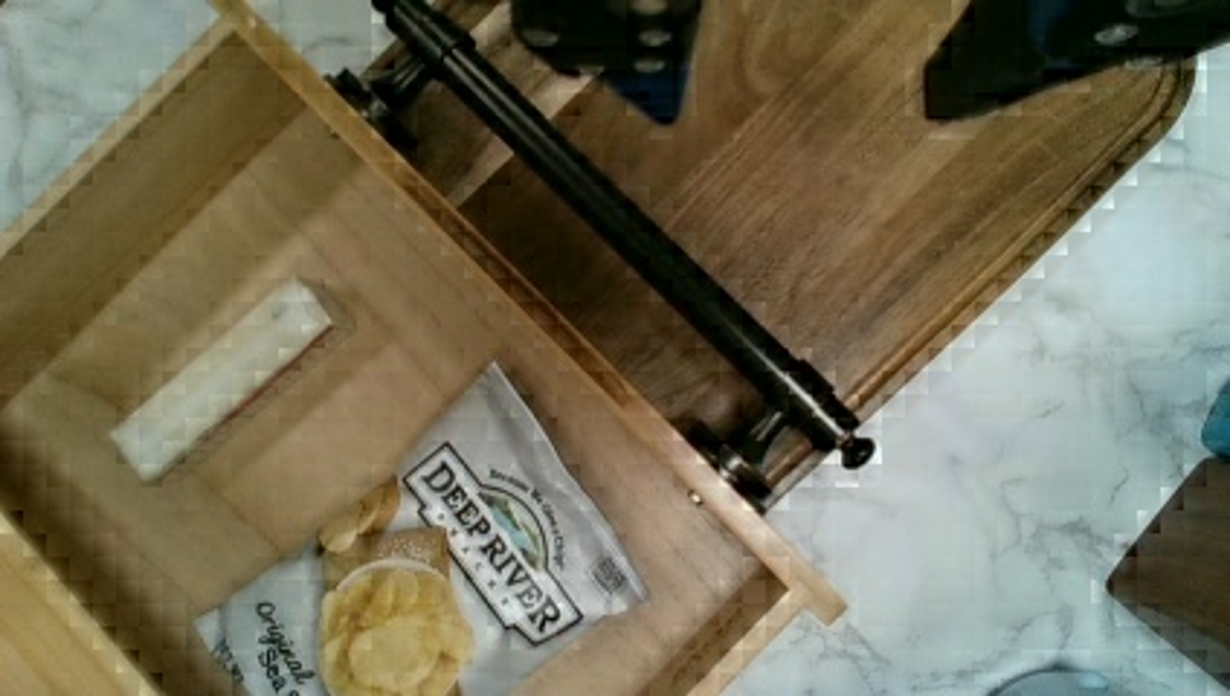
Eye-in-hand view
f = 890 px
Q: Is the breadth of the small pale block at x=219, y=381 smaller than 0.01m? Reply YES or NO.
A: NO.
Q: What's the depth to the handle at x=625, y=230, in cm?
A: Close to 38.8cm.
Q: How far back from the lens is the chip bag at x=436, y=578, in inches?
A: About 15.8in from the camera.
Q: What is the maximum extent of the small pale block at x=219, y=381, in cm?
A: 11.5cm or so.
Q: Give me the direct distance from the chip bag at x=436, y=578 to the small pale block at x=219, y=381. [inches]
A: ~5.4in
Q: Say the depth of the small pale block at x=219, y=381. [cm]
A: 41.8cm from the camera.
